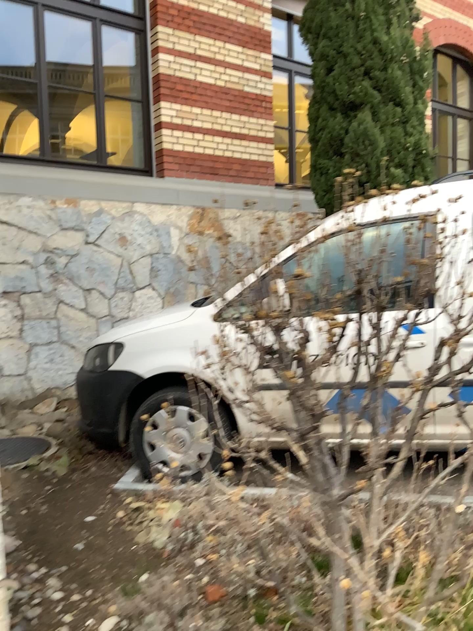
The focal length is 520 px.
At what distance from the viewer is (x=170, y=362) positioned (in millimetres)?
3102

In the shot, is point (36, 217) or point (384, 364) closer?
point (384, 364)

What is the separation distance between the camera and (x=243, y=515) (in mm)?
1787

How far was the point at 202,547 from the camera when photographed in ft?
6.88

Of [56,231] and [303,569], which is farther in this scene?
[56,231]

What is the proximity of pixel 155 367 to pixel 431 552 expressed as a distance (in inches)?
73.3

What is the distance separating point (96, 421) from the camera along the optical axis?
3354mm

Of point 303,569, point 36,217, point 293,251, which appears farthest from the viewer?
point 36,217

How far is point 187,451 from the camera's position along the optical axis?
1.84 meters

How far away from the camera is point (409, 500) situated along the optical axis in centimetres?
177

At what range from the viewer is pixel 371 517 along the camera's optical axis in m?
1.45

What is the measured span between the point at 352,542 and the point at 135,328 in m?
1.82

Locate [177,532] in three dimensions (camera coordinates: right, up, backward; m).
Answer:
(-0.25, -0.95, -2.21)

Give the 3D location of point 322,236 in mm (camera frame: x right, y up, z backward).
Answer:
(247, 203, -1480)

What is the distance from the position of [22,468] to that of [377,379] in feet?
8.79

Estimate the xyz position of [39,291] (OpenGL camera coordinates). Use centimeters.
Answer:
(-180, 16, -480)

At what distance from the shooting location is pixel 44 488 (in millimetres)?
3035

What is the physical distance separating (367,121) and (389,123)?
10.1 inches

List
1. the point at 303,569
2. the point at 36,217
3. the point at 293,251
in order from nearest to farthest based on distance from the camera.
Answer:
the point at 293,251
the point at 303,569
the point at 36,217

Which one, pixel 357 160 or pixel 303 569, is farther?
pixel 357 160

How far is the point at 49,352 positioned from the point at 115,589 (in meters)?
3.17

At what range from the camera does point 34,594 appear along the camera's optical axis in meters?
2.08

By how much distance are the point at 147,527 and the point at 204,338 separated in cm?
106
